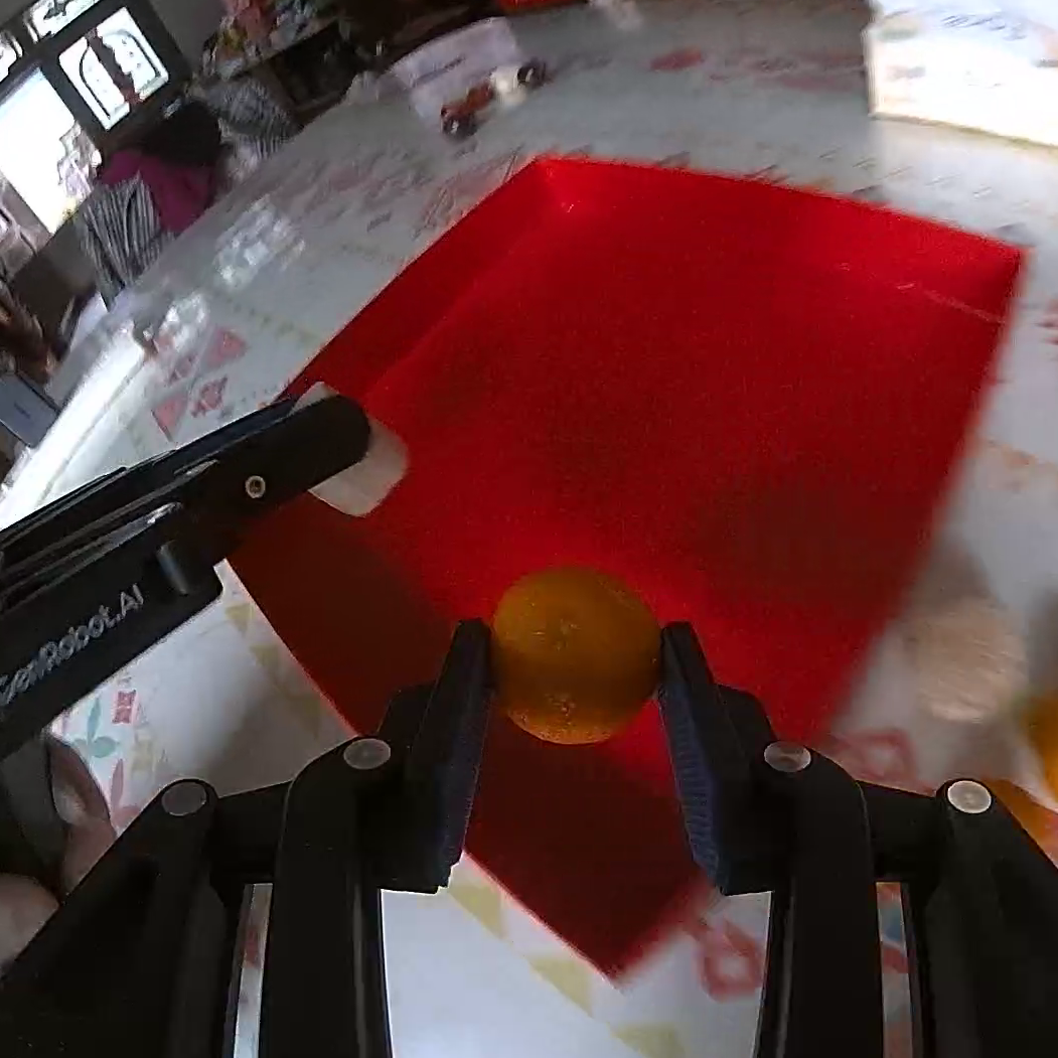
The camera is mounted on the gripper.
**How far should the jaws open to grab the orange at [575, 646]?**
Around 3.0 cm

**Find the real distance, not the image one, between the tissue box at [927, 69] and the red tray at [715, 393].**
Around 23.1 cm

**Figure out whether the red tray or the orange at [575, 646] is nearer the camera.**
The orange

